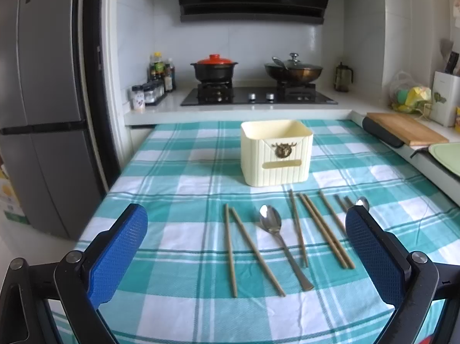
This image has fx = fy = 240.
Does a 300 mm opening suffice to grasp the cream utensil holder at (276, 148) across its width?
Yes
